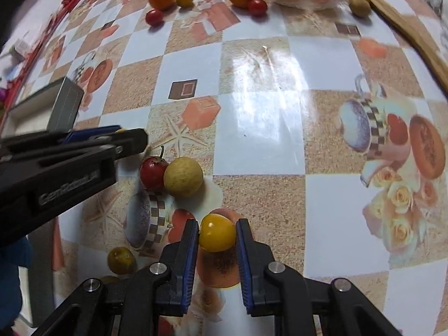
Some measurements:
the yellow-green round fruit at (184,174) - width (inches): 1.0
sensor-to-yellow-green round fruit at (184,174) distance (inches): 5.3
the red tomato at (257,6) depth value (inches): 6.9
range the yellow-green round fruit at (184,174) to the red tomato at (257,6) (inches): 7.2
